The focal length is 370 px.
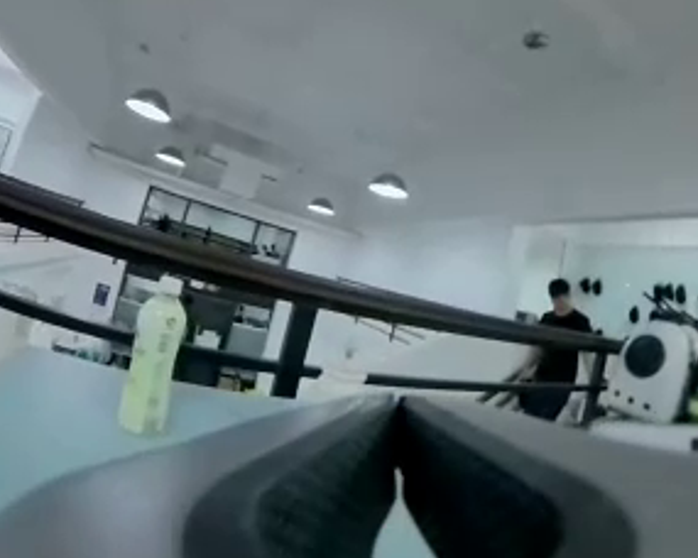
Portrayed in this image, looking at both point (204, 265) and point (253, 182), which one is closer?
point (204, 265)

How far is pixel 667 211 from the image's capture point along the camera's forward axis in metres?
2.664

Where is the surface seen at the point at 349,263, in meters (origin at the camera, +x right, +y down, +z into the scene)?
(-0.003, -0.293, 6.942)

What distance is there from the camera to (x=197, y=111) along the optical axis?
18.097 ft

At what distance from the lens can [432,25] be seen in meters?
2.995

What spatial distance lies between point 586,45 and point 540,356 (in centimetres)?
319.4

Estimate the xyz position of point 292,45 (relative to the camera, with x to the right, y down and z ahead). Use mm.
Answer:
(-714, -2648, 3711)

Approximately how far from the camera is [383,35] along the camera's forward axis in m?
3.293

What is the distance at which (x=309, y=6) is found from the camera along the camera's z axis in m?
3.092

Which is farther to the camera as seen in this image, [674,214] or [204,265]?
[674,214]

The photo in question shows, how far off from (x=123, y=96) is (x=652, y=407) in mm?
7046

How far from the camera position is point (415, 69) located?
3.684 m

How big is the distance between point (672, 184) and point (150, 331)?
4046 millimetres

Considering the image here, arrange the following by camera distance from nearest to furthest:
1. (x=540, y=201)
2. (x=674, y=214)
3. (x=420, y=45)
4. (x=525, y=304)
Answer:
(x=674, y=214) < (x=420, y=45) < (x=540, y=201) < (x=525, y=304)

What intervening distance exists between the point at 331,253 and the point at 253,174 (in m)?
2.041

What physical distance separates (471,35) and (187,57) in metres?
3.584

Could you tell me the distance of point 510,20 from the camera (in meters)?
2.656

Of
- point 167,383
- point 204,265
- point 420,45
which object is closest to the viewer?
point 167,383

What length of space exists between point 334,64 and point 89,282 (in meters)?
6.212

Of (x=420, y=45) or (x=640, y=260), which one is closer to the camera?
(x=420, y=45)

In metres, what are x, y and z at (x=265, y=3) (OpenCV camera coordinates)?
(-0.942, -2.776, 3.138)

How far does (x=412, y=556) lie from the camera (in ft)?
1.241

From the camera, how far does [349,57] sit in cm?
374.3
